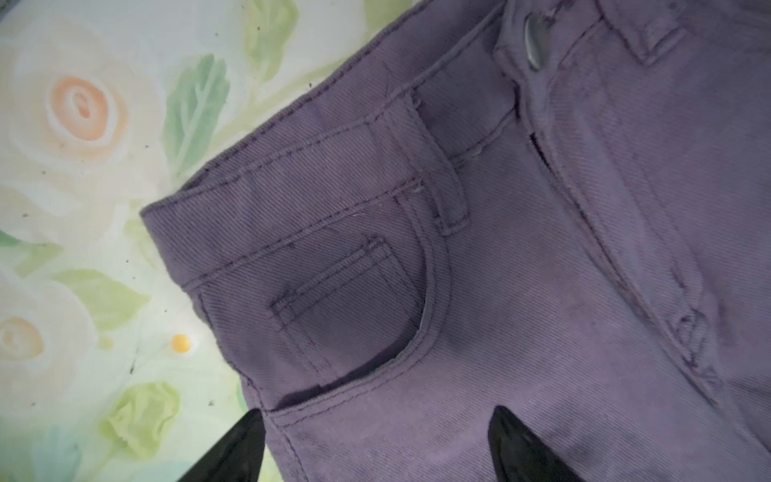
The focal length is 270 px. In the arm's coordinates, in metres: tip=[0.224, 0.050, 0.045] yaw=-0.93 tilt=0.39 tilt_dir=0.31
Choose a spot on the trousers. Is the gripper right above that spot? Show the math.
Trousers: pixel (486, 229)
Going straight down, the gripper lands at: (373, 371)
Offset right in the image ~ 0.049 m
Offset up in the image ~ 0.056 m
Image right, in the arm's axes = (cos(yaw), sin(yaw)) = (cos(-0.93), sin(-0.93)) = (0.598, -0.802)
Image up, in the arm's axes = (-sin(yaw), cos(yaw)) = (0.802, 0.598)
Move = offset right * image right + offset up * image up = 0.049 * (0.598, -0.802) + 0.056 * (0.802, 0.598) = (0.074, -0.006) m
New position = tip + move = (0.224, 0.050) + (0.074, -0.006) = (0.298, 0.044) m
Distance to move = sqrt(0.074**2 + (-0.006)**2) = 0.074 m
Lined up (within 0.02 m)? 0.074 >= 0.02, so no
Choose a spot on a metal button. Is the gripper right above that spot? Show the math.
Metal button: pixel (536, 25)
Going straight down, the gripper lands at: (373, 371)
Offset right in the image ~ 0.063 m
Offset up in the image ~ 0.129 m
Image right, in the arm's axes = (cos(yaw), sin(yaw)) = (cos(-0.93), sin(-0.93)) = (0.598, -0.802)
Image up, in the arm's axes = (-sin(yaw), cos(yaw)) = (0.802, 0.598)
Move = offset right * image right + offset up * image up = 0.063 * (0.598, -0.802) + 0.129 * (0.802, 0.598) = (0.141, 0.027) m
New position = tip + move = (0.224, 0.050) + (0.141, 0.027) = (0.365, 0.077) m
Distance to move = sqrt(0.141**2 + 0.027**2) = 0.144 m
Lined up (within 0.02 m)? 0.144 >= 0.02, so no
